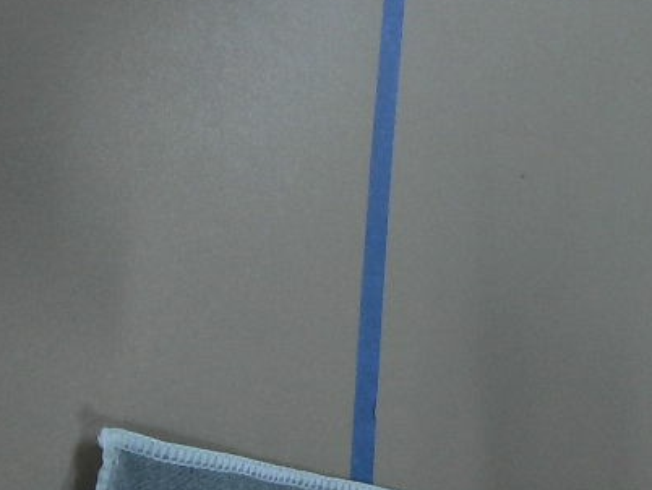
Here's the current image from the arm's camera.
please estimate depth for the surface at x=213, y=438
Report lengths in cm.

approximately 24.3 centimeters

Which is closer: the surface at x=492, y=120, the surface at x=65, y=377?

the surface at x=65, y=377

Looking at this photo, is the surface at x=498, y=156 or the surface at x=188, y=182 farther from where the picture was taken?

the surface at x=498, y=156

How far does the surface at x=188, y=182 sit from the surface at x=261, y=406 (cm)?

approximately 7.9 centimeters

